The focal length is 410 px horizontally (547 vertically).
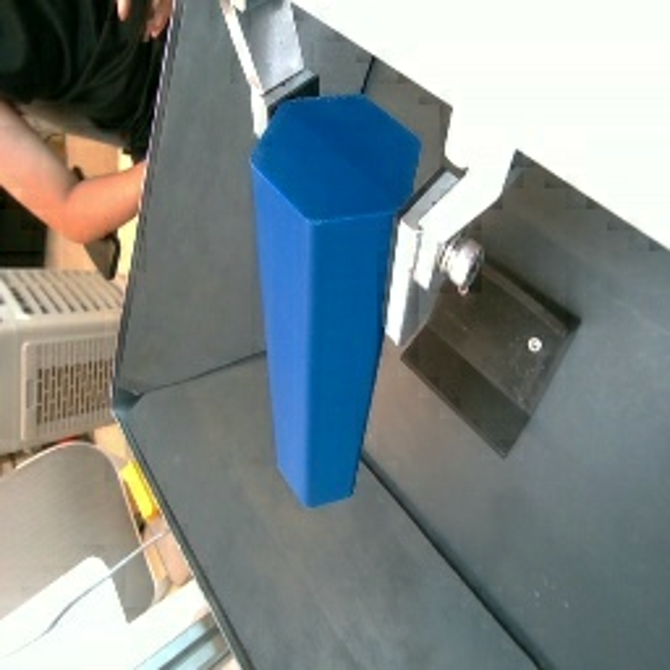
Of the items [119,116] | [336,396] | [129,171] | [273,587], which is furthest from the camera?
[119,116]

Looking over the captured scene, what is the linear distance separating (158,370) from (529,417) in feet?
1.556

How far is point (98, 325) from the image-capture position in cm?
139.7

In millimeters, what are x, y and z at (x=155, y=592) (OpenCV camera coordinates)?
(-519, 586, 1225)

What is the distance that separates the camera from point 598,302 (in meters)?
0.338

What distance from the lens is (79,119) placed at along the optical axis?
2.888ft

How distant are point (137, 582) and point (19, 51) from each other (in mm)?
1064

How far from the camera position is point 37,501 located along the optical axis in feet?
3.849

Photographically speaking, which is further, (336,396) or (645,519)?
(645,519)

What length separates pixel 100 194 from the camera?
0.794 metres

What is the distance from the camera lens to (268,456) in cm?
51.2

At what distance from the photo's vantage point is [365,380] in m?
0.151

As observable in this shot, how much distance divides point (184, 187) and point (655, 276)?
474 millimetres

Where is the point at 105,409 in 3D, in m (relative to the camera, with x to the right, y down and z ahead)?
(-0.818, 0.207, 1.499)

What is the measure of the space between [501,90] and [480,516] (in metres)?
0.403

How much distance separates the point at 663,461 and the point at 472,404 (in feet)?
0.478

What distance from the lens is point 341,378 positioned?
0.481 ft

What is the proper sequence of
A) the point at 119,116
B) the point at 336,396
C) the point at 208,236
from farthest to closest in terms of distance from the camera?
the point at 119,116 → the point at 208,236 → the point at 336,396

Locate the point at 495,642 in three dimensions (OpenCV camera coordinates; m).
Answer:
(0.162, 0.222, 0.389)

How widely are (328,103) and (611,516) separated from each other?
0.361 meters

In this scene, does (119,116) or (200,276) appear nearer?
(200,276)

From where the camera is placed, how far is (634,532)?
1.089 feet

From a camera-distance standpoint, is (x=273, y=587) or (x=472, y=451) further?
(x=273, y=587)
